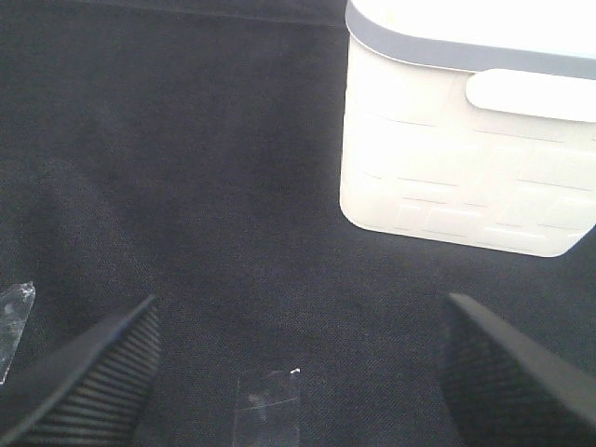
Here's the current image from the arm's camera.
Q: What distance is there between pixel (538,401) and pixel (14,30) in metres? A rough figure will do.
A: 0.71 meters
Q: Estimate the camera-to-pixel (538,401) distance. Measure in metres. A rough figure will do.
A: 0.08 meters
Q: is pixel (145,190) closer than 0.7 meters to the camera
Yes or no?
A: yes
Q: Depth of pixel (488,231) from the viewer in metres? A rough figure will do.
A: 0.41 meters
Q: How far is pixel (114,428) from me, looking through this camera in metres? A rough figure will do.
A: 0.09 meters
